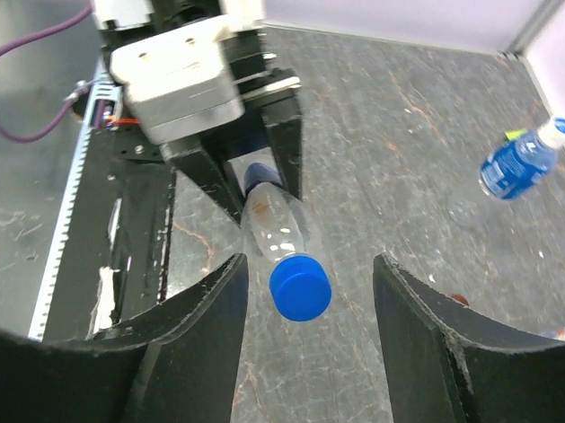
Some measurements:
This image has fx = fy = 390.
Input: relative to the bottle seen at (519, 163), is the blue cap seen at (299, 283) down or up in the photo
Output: Down
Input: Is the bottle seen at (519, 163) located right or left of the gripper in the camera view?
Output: Right
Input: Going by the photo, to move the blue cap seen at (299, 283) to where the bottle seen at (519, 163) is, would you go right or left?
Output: Right
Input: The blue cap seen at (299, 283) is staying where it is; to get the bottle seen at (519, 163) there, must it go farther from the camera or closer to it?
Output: Closer
